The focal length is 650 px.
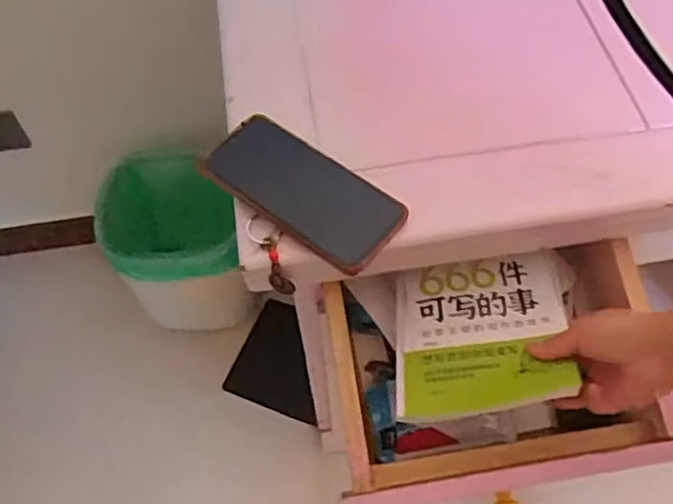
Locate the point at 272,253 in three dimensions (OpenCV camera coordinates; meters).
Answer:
(-0.049, 0.001, 0.503)

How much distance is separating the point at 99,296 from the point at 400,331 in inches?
41.67

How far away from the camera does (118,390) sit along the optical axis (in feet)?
4.679

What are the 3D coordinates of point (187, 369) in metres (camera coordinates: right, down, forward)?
(-0.335, 0.266, 1.469)

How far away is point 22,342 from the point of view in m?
1.378

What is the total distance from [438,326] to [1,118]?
2.946 ft

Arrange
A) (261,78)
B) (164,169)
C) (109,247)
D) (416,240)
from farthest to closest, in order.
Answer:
(164,169), (109,247), (261,78), (416,240)

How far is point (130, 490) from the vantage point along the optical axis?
4.348ft

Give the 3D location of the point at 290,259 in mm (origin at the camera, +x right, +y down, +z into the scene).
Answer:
(-36, 6, 510)

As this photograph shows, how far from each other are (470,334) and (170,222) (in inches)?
28.22

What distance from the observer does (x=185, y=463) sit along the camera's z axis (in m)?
1.377

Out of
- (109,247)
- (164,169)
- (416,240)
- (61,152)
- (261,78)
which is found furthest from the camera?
(61,152)

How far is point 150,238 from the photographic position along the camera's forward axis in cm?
111.0

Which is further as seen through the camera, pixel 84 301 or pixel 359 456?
pixel 84 301

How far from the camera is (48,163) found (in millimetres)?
1329

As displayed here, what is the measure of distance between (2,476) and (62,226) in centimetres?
51.5

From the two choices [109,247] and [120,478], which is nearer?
[109,247]

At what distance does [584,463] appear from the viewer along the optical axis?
0.519 m

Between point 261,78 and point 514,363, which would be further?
point 261,78

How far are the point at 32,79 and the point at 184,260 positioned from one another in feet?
1.581

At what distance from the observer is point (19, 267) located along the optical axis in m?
1.391

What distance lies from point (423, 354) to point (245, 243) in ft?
0.586

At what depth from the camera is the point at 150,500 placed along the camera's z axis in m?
1.317
